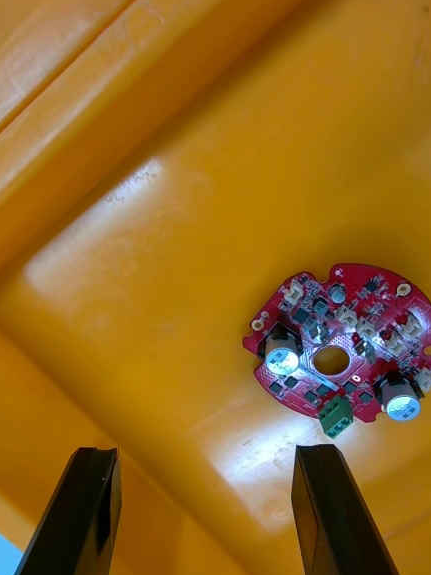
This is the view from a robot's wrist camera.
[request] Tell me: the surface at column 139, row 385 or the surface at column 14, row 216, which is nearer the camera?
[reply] surface at column 14, row 216
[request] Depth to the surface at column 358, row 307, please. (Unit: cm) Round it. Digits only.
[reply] 18
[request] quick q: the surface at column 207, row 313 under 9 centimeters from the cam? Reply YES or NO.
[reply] NO.
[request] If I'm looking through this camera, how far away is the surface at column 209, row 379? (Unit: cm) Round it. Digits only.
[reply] 21
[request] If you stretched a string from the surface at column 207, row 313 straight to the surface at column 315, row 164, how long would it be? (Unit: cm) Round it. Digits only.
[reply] 9
